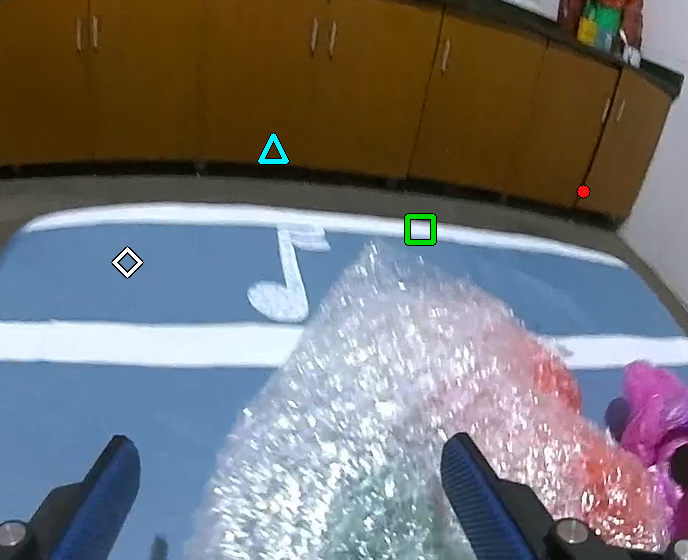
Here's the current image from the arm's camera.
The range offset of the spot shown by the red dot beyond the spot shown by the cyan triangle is 259 mm.
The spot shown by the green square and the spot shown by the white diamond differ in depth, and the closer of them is the spot shown by the white diamond.
